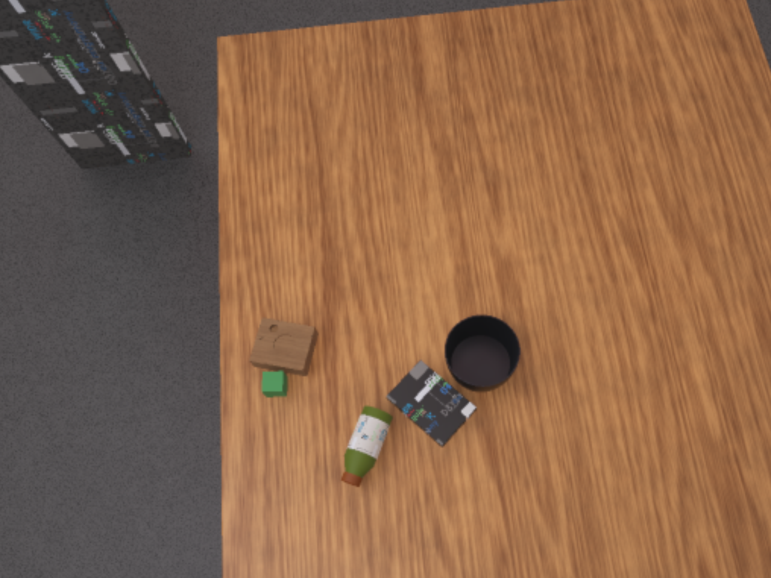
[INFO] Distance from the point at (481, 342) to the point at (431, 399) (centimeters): 13
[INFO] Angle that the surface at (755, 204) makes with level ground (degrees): 0
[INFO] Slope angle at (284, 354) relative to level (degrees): 8
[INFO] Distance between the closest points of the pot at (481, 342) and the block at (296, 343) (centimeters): 22
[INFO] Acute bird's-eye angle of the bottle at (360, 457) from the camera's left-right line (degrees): 69
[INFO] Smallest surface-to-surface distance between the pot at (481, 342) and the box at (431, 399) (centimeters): 1
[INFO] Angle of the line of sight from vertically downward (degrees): 25
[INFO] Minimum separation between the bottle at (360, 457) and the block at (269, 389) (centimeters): 13
